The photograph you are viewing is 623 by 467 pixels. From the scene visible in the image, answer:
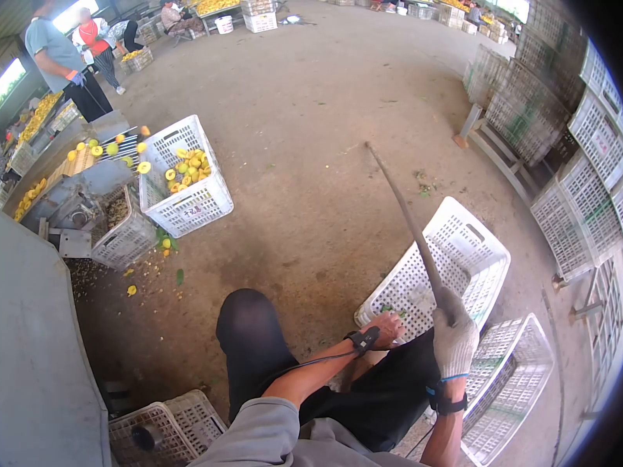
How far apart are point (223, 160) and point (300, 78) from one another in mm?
965

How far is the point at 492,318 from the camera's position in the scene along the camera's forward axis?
81.1cm

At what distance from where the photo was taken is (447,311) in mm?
356

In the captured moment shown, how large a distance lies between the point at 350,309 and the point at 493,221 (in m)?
0.910

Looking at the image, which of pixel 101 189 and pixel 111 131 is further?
pixel 111 131

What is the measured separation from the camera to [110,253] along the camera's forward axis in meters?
0.808

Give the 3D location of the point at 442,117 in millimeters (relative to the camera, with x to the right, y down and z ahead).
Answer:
(955, -808, 1371)

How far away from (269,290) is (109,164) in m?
0.774

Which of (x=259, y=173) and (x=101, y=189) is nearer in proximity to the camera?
(x=101, y=189)

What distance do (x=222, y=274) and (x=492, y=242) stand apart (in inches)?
42.79

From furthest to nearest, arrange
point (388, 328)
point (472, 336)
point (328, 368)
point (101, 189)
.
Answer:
1. point (101, 189)
2. point (388, 328)
3. point (328, 368)
4. point (472, 336)

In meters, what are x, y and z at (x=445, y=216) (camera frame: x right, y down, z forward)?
(0.532, -0.065, 0.842)

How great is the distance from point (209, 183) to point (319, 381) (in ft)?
2.559

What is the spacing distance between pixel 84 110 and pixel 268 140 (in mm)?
1372

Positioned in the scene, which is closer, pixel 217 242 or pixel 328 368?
pixel 328 368

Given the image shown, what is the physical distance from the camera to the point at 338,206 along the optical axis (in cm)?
105.2

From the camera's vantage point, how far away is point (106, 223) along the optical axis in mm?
988

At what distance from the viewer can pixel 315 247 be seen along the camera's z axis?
96.9 cm

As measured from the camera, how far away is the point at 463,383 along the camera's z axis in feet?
0.884

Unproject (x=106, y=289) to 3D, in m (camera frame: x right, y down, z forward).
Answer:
(-1.045, 0.293, 0.875)

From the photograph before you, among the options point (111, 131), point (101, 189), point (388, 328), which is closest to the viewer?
point (388, 328)

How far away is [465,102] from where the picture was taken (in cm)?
150.5

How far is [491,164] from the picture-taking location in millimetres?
1218
